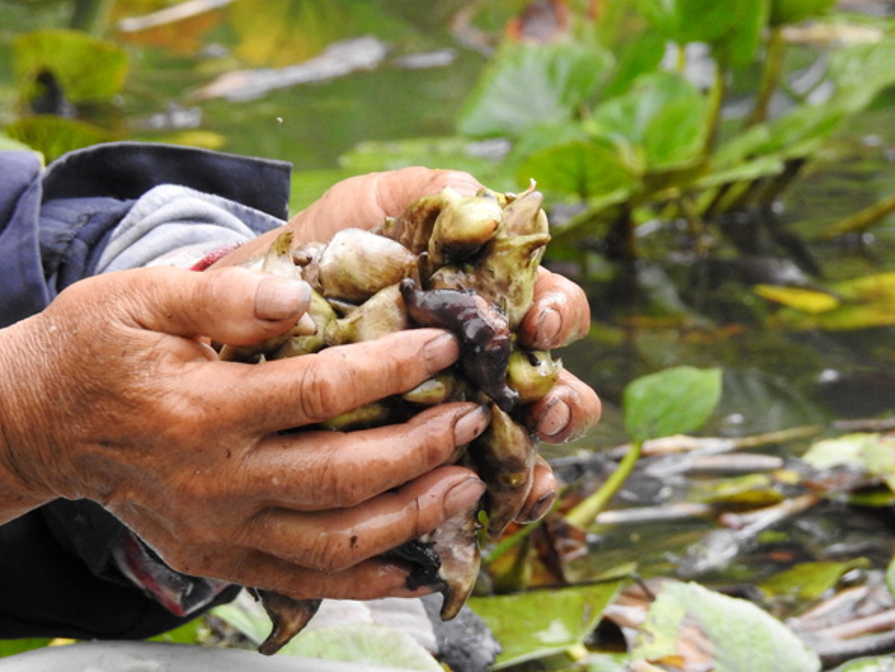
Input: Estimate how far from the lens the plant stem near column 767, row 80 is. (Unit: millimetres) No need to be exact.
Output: 1298 mm
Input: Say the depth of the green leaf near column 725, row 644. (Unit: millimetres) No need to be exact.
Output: 723 mm
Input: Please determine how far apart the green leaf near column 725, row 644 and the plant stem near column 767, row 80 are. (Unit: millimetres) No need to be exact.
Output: 639 mm
